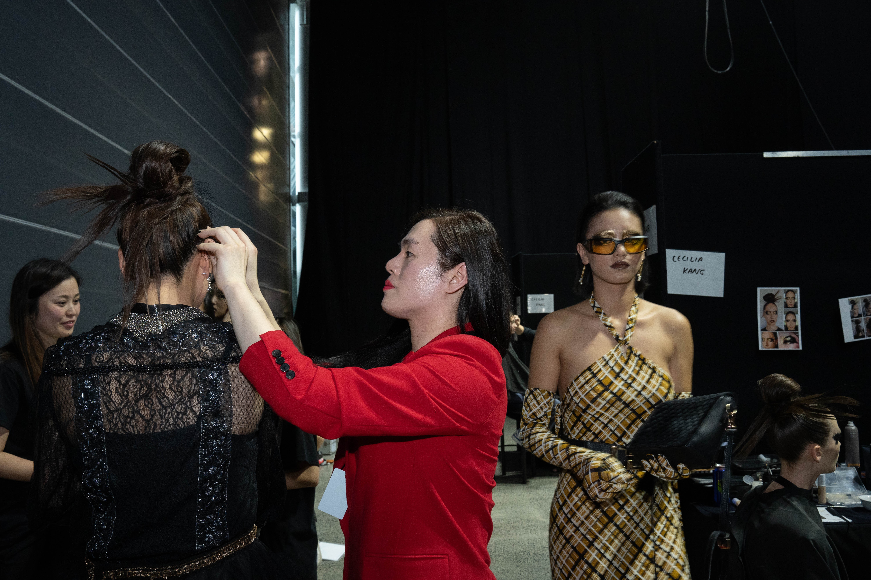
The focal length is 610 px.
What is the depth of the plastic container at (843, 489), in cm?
249.8
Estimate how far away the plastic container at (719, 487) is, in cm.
224.0
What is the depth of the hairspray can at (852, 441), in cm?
259.2
